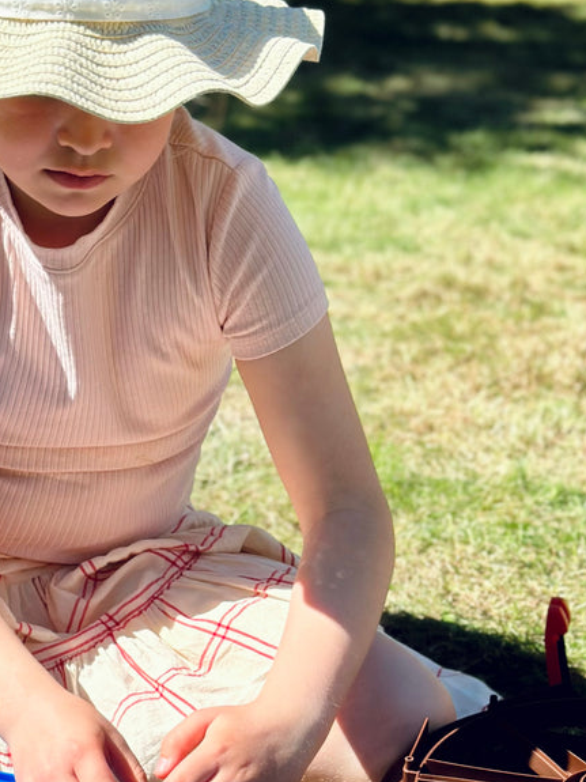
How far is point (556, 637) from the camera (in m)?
1.661
